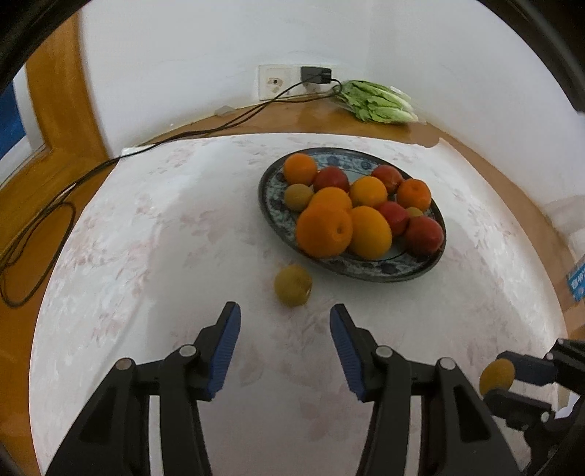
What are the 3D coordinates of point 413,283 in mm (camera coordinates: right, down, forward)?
(102, 26, 154)

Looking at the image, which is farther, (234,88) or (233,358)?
(234,88)

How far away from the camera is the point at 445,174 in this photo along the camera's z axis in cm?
27.3

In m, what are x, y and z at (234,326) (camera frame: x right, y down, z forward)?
(-0.024, 0.037, 0.105)

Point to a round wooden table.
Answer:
(486, 161)

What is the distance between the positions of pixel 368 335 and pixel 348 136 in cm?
33.4

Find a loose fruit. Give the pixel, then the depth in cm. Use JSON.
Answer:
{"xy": [293, 286], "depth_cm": 12.9}

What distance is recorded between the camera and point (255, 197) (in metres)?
0.206

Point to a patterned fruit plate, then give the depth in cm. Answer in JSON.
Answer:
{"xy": [271, 198], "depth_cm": 18.5}

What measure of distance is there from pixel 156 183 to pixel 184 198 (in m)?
0.059

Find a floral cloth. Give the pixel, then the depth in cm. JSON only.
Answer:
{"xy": [146, 256], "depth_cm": 15.9}

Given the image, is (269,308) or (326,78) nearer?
(269,308)

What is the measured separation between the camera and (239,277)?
6.01 inches

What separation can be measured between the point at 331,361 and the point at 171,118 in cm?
44.1

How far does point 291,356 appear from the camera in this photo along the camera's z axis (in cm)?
12.1

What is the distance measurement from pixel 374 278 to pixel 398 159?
0.237 meters

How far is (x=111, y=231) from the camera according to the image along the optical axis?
0.569 ft

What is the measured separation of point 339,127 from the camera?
0.352m

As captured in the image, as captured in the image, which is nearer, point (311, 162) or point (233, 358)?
point (233, 358)

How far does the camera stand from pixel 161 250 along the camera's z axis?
0.535 ft

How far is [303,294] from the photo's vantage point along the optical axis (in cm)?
13.0

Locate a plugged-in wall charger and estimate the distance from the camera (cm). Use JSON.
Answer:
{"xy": [316, 75], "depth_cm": 38.7}
